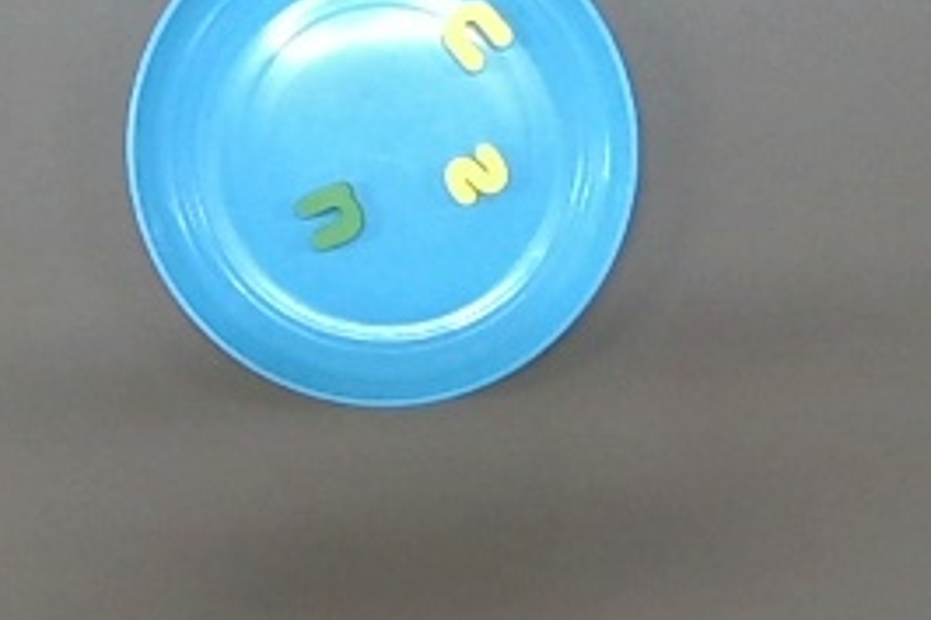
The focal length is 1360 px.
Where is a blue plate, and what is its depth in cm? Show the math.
Pixel: (337, 302)
Edge pixels: (127, 150), (638, 150)
Span in pixels = 638 − 127 = 511 px
True span ≈ 19.8 cm
Distance from the camera = focal length × true span / span in pixels = 1360 × 19.8 / 511 = 52.7 cm
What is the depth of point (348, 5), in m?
0.529
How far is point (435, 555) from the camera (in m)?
0.581
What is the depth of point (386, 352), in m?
0.550
